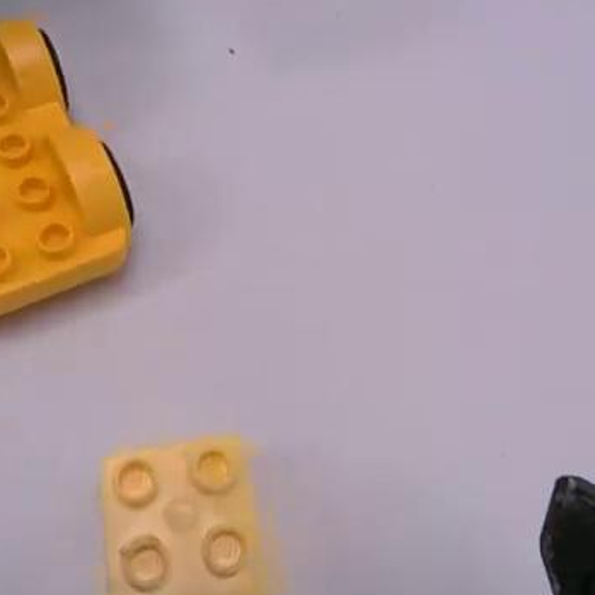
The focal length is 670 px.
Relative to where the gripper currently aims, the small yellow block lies 1 cm to the left and 3 cm down.
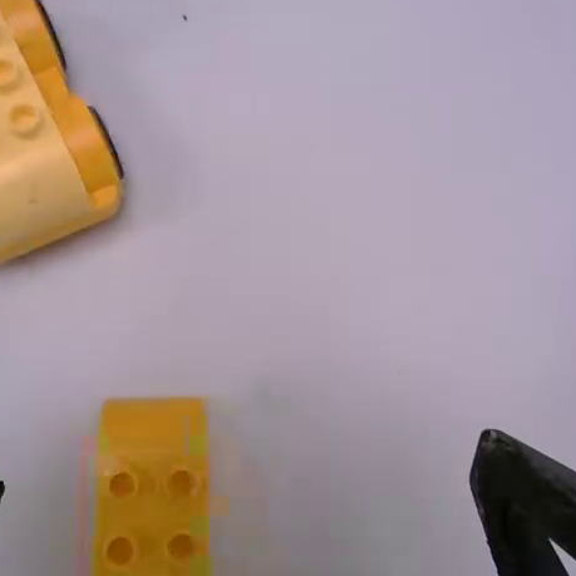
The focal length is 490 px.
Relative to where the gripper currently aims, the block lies 2 cm to the left and 3 cm down.
